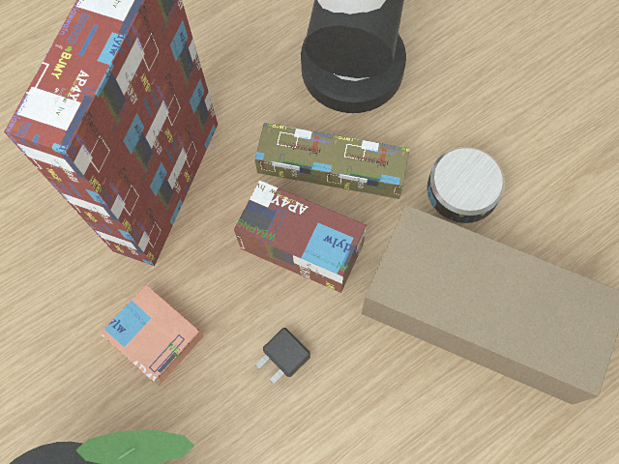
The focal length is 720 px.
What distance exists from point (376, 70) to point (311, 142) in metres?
0.11

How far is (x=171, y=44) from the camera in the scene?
663 millimetres

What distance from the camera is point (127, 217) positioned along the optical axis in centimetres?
69.5

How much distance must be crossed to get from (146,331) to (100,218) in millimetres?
141

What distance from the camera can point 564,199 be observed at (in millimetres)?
843

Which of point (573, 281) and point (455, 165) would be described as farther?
point (455, 165)

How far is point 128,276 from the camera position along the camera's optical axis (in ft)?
2.69

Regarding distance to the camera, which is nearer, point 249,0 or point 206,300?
point 206,300

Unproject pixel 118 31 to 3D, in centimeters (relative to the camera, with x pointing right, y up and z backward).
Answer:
(-15.2, 16.0, -57.1)

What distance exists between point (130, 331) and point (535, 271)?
0.43m

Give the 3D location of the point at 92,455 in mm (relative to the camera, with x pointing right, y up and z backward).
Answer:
(-148, -153, -491)

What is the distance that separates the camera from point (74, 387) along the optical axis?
0.78 meters

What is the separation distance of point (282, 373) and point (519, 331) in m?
0.25

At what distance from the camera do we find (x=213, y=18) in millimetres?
932

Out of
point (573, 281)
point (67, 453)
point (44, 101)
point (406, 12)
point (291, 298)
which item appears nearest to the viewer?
point (44, 101)

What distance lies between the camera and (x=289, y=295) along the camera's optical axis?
2.659 ft

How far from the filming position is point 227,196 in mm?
851

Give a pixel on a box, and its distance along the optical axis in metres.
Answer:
(152, 334), 0.767 metres
